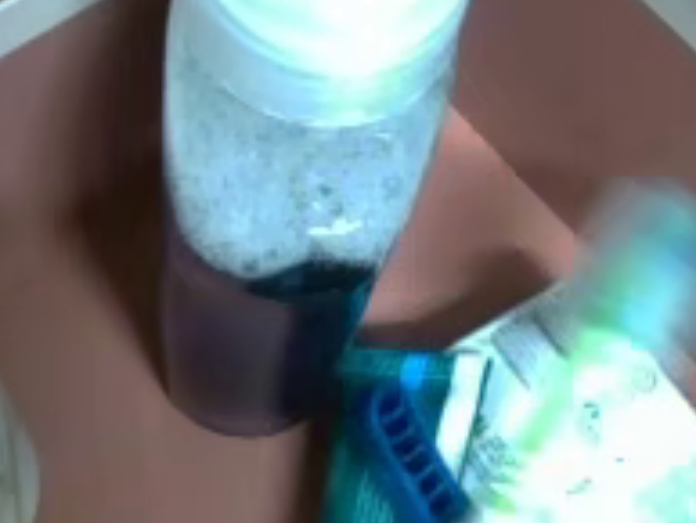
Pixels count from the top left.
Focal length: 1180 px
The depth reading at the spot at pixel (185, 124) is 17.3 cm.
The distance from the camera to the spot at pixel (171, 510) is 25.2 cm.
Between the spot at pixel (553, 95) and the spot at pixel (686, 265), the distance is 4.7 cm.
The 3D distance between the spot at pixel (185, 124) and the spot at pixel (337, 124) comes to 2.3 cm.
